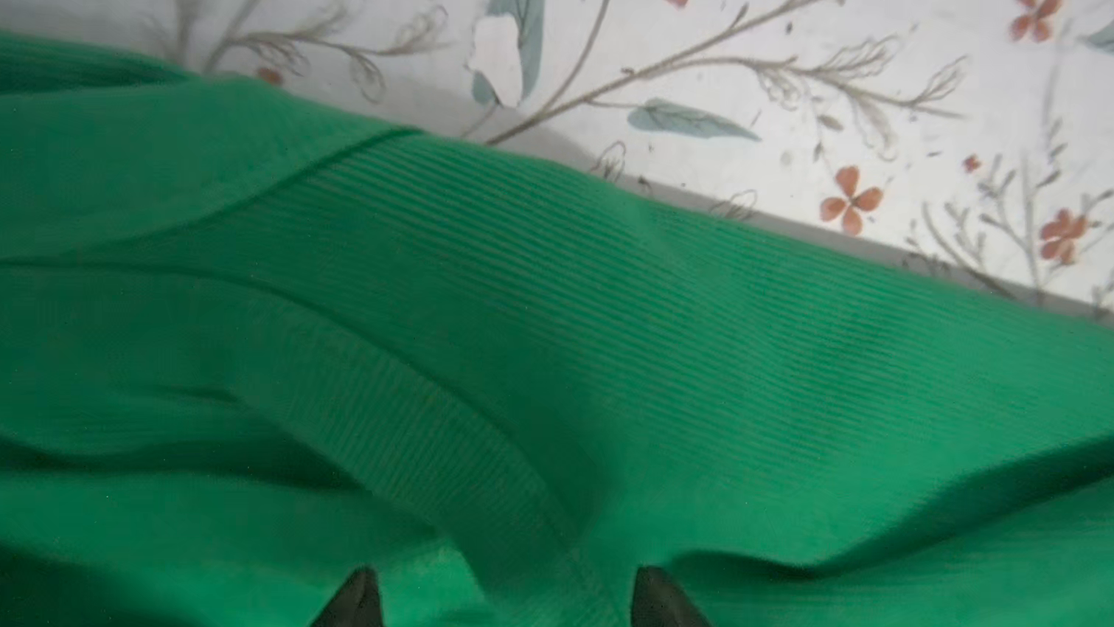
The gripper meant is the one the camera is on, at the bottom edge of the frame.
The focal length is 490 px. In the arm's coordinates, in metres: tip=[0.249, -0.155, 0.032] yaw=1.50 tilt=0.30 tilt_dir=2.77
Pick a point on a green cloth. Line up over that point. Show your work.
Green cloth: at (886, 495)
Where the gripper would land: (501, 524)
Offset right in the image ≈ 0.088 m
Offset up in the image ≈ 0.008 m
Image right, in the arm's axes = (cos(yaw), sin(yaw)) = (cos(1.50), sin(1.50)) = (0.071, 0.997)
Image up, in the arm's axes = (-sin(yaw), cos(yaw)) = (-0.997, 0.071)
Move = offset right × image right + offset up × image up = 0.088 × (0.071, 0.997) + 0.008 × (-0.997, 0.071) = (-0.002, 0.088) m
New position = tip + move = (0.249, -0.155) + (-0.002, 0.088) = (0.247, -0.067) m
Distance to move = √((-0.002)² + 0.088²) = 0.088 m
Lined up before the move (within 0.02 m)? 0.088 ≥ 0.02, so no
